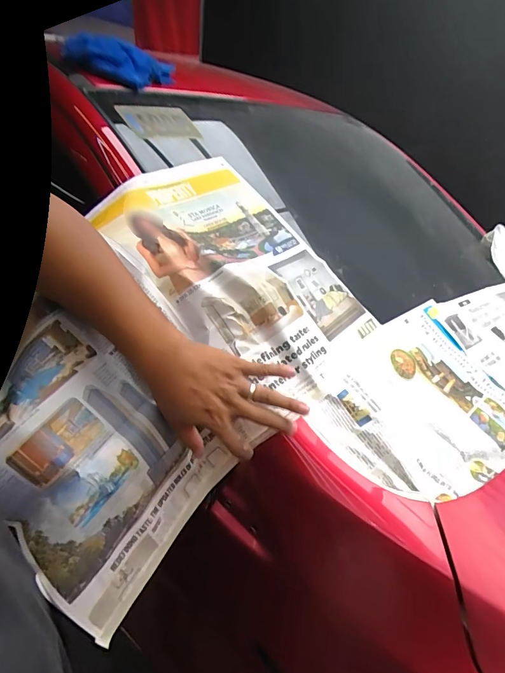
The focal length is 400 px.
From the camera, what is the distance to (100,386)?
46.5 centimetres

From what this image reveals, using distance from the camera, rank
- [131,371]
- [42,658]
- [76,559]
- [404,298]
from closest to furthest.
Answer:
1. [42,658]
2. [76,559]
3. [131,371]
4. [404,298]

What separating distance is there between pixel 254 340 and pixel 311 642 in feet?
1.312

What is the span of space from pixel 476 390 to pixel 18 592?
0.673 meters

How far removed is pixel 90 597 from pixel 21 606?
0.106 metres

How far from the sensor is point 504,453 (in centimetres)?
58.1

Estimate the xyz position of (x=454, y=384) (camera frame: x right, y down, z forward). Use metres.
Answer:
(0.333, 0.079, 0.657)

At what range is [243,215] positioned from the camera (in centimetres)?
68.1

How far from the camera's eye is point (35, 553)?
15.98 inches

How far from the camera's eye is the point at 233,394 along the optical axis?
1.507 feet

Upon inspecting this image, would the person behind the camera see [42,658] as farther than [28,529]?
No

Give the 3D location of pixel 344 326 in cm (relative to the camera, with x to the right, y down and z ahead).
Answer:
(14.3, -1.5, 61.9)

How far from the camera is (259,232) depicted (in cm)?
67.0

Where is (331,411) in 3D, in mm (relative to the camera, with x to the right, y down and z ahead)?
(104, 100, 531)

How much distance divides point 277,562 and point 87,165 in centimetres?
67.8

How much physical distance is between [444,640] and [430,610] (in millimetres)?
27

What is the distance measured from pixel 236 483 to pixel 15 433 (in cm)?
28.3

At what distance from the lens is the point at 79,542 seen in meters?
0.413

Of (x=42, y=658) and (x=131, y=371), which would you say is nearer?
(x=42, y=658)

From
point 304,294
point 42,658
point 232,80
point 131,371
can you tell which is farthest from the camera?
point 232,80

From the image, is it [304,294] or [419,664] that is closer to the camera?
[419,664]

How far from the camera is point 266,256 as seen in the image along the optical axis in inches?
25.03

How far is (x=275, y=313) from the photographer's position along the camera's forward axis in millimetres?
551
